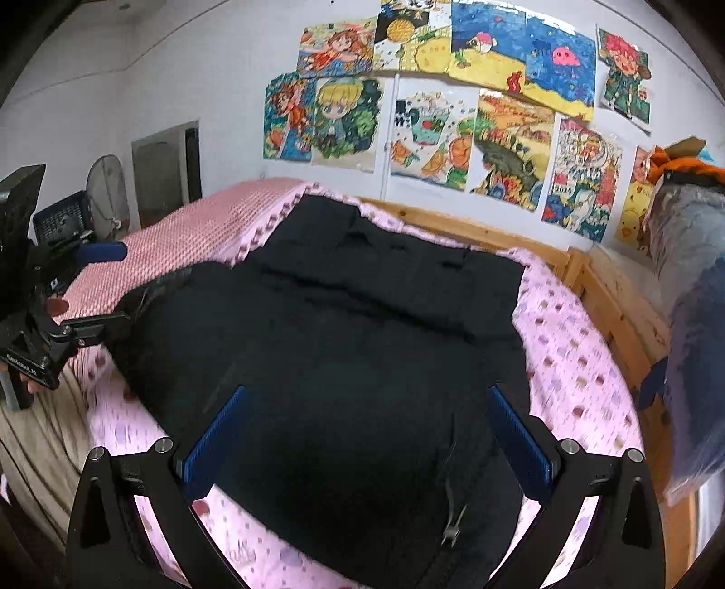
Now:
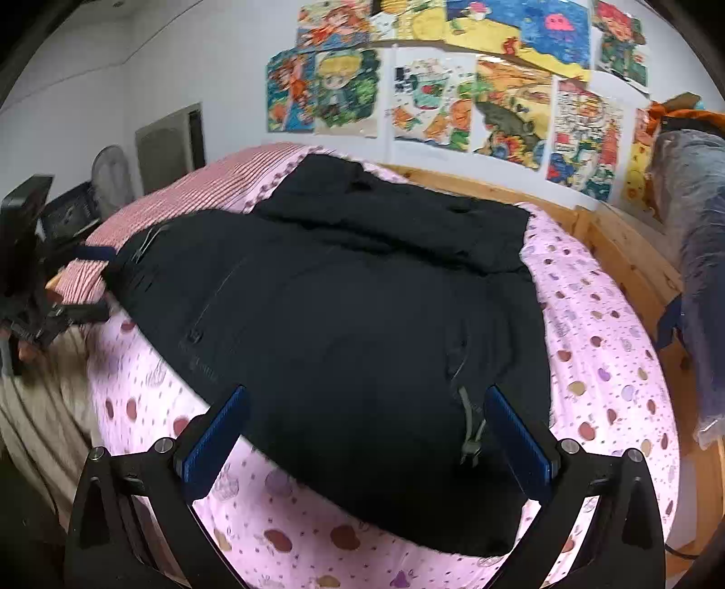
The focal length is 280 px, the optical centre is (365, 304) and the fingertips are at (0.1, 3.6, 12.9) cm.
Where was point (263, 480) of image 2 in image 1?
[278, 555]
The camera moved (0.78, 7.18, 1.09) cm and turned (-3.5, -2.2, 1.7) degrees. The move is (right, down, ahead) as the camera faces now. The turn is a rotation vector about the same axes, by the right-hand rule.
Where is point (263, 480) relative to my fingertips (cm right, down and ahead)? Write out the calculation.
Same point in image 1: (278, 555)
Lens distortion: too large to triangulate
Depth by eye ≈ 13.7 cm
Right of the camera ≈ -6.2 cm
Down from the camera ≈ 10.7 cm
From the fingertips = (right, down, depth) - fingertips = (-6.2, 10.7, 13.7) - (0.1, 3.6, 12.9) = (-6.3, 7.1, 0.8) cm
Is that point where the fingertips would close? no
